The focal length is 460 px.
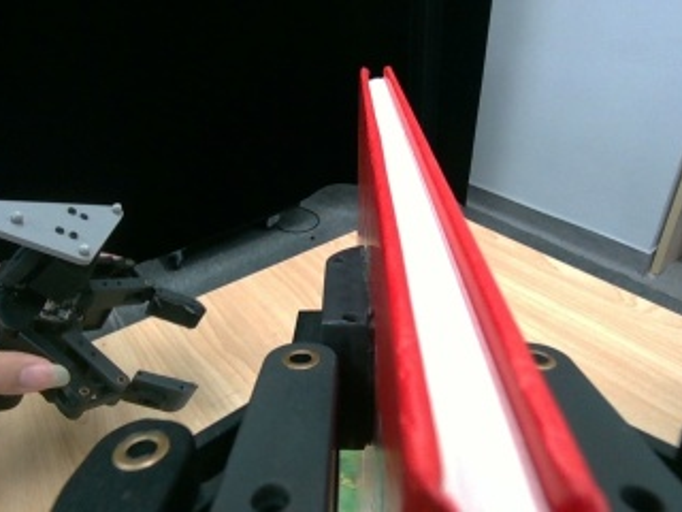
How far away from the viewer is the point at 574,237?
1.61m

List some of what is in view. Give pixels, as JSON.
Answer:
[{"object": "red book", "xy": [425, 321]}]

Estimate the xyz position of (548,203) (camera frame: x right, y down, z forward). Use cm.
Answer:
(75.4, -18.9, 165.6)

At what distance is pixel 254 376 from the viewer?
39.1 centimetres

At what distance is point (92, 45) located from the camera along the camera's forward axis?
3.588ft

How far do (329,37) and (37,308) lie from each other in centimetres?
140.4

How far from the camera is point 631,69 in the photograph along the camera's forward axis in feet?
4.15

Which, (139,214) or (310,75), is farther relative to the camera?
(310,75)

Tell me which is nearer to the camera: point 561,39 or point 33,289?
point 33,289

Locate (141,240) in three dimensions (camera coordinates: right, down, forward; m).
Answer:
(-0.607, -0.049, 1.423)

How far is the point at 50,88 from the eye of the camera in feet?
3.54

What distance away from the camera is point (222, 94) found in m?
1.36

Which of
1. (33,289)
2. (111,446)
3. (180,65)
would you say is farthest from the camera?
(180,65)

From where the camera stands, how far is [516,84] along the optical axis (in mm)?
1571

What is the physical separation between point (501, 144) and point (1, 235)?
5.642 ft

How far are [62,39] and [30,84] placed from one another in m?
0.12

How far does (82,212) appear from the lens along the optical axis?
0.29 metres

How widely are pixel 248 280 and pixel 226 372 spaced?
0.443 feet
